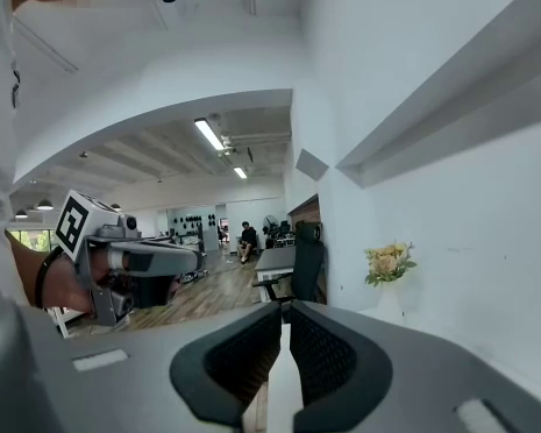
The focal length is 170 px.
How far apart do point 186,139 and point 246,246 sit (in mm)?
3113

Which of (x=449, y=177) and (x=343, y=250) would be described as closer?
(x=449, y=177)

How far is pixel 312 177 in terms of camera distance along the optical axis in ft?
4.435

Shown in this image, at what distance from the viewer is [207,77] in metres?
1.138

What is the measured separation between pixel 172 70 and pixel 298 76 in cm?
107.1

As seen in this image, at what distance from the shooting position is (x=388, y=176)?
0.704 meters

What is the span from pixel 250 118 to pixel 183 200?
11.211 ft

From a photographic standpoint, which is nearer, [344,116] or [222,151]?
[344,116]

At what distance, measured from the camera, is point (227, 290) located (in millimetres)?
3074

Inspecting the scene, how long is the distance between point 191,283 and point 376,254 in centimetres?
393.4

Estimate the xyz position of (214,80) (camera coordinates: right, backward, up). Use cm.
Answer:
(-44.7, -113.4, 103.4)

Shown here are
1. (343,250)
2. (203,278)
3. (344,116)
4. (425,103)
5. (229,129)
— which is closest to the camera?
(425,103)

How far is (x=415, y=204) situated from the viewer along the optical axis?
0.541 m

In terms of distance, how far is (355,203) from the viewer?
0.981 m

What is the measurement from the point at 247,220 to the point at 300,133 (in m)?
4.106

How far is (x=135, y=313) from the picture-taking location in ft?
7.152

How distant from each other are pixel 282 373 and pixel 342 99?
114.9cm

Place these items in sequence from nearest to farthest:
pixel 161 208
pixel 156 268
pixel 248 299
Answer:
pixel 156 268
pixel 248 299
pixel 161 208

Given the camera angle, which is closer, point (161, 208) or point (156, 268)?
point (156, 268)

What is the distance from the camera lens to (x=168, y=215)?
16.786ft

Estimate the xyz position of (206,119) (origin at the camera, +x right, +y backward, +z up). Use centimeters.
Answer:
(-105.8, -258.5, 156.7)

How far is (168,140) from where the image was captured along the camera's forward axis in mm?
3603

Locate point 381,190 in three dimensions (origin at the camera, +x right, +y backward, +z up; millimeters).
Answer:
(556, -778, 135)
